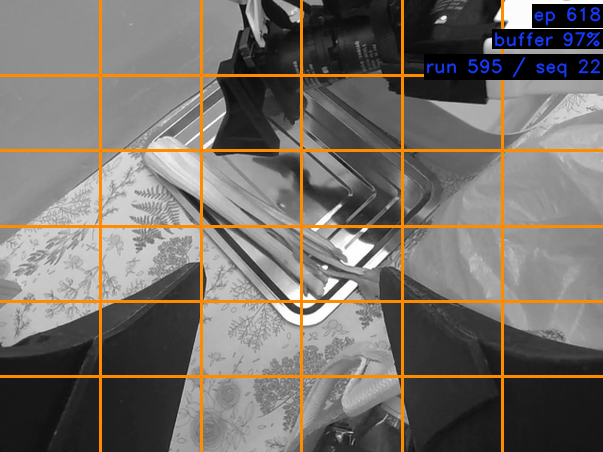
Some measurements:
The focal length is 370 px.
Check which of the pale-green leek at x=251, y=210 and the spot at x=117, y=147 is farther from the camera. The spot at x=117, y=147.
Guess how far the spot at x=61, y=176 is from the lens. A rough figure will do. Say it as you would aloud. Twenty inches.
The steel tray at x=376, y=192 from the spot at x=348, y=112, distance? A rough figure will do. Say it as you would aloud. Five inches.
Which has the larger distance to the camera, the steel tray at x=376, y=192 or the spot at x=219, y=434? The steel tray at x=376, y=192.
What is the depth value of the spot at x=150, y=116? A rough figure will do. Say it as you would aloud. Twenty-one inches.
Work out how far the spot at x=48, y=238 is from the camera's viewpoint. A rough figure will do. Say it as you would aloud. Nineteen inches.
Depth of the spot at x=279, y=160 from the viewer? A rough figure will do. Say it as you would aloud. Twenty inches.
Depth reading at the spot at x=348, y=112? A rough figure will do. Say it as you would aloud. Twenty inches.
